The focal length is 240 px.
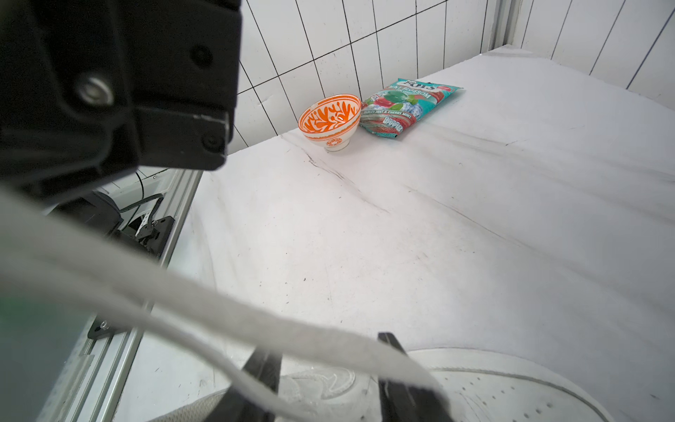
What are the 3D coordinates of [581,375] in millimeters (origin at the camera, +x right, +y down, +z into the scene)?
(183, 110, 170)

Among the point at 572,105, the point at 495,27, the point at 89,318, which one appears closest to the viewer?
the point at 572,105

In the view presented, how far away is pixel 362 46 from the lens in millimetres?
494

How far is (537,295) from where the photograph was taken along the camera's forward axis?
207 millimetres

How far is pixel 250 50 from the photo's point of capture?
0.470m

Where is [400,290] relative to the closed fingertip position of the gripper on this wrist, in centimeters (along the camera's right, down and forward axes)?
(7.5, 2.7, 15.1)

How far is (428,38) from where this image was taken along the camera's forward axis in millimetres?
500

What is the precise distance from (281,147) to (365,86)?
23.8 cm

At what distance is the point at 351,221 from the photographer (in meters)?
0.324

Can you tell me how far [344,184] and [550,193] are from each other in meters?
0.248

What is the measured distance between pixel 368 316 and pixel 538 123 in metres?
0.338

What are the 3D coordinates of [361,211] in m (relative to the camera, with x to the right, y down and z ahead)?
(0.047, 0.000, 0.329)

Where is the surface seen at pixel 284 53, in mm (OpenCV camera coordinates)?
(-87, -301, 482)

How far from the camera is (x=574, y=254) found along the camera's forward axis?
21.6 cm

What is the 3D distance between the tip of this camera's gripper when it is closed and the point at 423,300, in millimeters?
171

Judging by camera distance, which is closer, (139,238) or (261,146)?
(139,238)

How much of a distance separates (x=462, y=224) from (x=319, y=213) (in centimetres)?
18.7

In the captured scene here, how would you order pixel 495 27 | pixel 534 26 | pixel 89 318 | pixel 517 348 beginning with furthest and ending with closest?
pixel 495 27 > pixel 534 26 > pixel 89 318 > pixel 517 348

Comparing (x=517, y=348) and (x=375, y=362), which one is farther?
(x=517, y=348)

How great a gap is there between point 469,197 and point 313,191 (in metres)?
0.221

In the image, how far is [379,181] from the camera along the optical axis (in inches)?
13.86

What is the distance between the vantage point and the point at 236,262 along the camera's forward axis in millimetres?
345

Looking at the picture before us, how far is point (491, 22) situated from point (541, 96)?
0.252 metres

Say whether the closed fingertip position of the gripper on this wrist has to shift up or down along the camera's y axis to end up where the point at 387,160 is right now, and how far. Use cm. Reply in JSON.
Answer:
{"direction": "up", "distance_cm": 12.6}

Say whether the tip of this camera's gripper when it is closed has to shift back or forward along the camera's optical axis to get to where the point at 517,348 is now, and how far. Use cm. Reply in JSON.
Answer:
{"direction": "forward", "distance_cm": 9.4}

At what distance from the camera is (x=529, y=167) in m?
0.287

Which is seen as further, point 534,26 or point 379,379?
point 534,26
